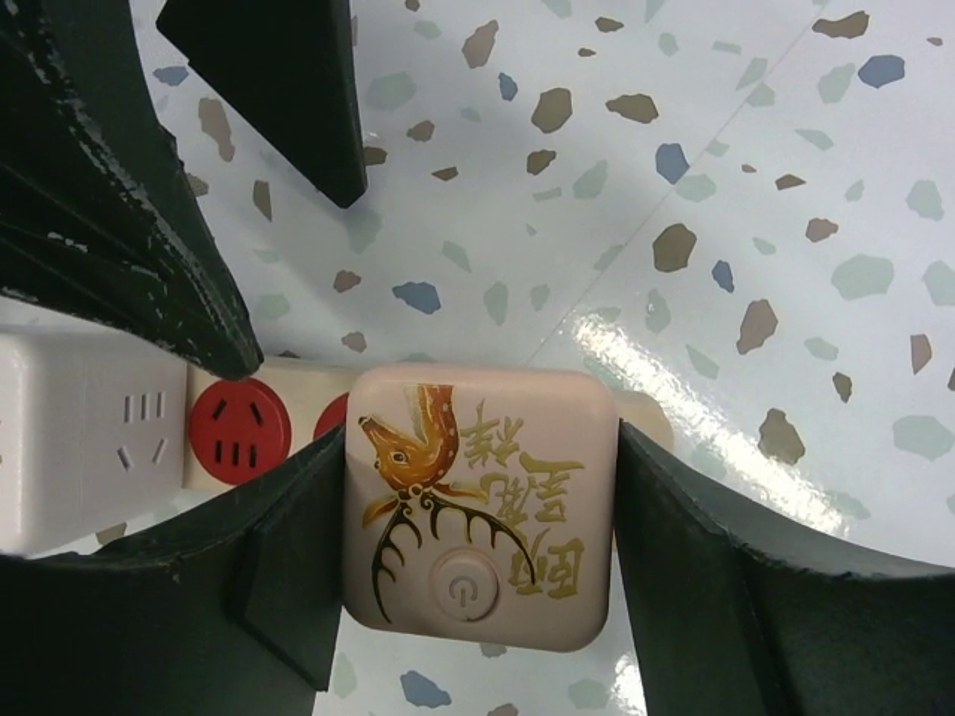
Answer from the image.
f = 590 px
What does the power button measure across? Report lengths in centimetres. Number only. 1.3
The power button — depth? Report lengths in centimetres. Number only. 11.6
